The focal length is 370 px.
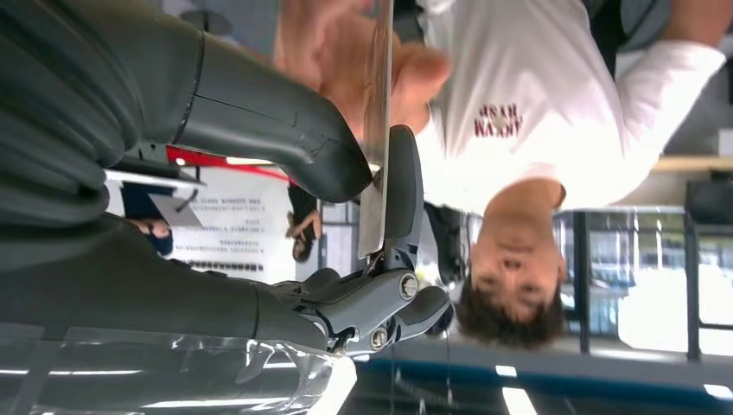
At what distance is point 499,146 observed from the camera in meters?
0.795

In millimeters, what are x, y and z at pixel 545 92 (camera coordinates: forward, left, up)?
(749, -366, 243)

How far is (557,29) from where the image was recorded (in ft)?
2.432

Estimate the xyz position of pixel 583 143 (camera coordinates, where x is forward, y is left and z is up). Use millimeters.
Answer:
(759, -449, 143)

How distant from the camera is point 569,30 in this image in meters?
0.739

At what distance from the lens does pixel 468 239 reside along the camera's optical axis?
162.4cm

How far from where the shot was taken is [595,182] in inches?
31.46

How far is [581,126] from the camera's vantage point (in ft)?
2.455

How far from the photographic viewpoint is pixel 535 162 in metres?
0.786

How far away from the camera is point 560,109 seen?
747 millimetres

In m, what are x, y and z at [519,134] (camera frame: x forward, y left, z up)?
(0.778, -0.323, 0.164)

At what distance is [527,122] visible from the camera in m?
0.767
